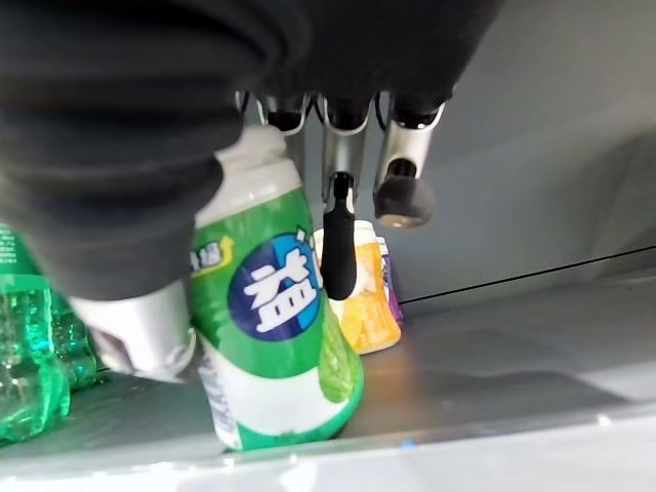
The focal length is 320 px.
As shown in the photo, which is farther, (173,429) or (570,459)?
(173,429)

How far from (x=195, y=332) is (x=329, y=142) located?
100 mm

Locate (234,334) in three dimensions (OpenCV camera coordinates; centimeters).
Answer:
(-1.9, 1.8, 7.9)

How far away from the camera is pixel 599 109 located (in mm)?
312

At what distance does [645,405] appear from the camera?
6.2 centimetres

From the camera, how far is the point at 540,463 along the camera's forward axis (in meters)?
0.06

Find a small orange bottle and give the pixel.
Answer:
[368, 297]

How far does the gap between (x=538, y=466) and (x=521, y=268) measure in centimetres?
32.6

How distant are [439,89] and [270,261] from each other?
0.06 m

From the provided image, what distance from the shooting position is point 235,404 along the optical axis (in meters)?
0.08

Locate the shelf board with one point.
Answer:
(492, 374)

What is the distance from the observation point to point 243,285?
3.00 inches

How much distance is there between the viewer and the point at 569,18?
312 mm

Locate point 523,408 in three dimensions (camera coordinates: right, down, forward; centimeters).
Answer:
(4.8, 3.4, 7.5)

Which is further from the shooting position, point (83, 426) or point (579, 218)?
point (579, 218)

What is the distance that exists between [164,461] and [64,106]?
92 millimetres

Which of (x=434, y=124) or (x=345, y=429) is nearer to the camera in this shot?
(x=345, y=429)

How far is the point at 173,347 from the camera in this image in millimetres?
75

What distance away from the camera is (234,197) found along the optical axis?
73 mm
